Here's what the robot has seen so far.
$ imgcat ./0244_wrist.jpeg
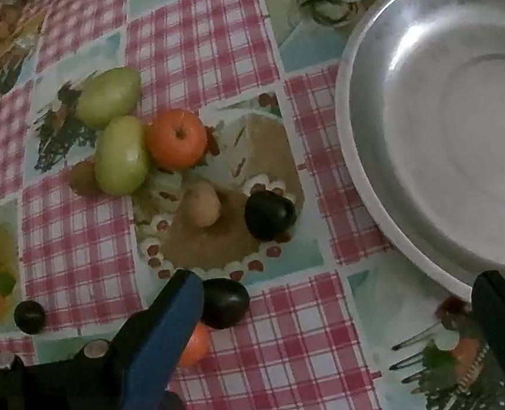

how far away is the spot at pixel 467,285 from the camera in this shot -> 13.7 centimetres
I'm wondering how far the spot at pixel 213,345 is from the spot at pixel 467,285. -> 14.0 centimetres
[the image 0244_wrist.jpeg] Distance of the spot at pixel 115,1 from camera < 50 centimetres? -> yes
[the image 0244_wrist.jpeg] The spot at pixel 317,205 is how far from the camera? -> 20.1 centimetres
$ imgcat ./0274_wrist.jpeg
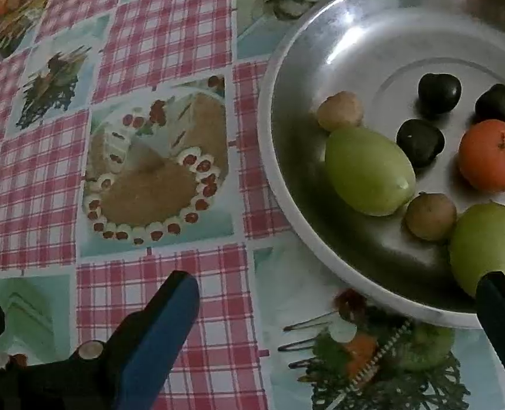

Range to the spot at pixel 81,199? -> 24.2 centimetres
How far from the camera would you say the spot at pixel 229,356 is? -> 18.1 centimetres
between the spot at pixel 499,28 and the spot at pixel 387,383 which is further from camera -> the spot at pixel 499,28
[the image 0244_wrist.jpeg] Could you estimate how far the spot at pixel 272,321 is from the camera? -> 19.2 centimetres
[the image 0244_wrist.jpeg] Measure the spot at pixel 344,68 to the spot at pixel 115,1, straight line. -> 26.7 centimetres
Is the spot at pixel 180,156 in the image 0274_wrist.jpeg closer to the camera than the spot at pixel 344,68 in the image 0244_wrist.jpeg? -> no
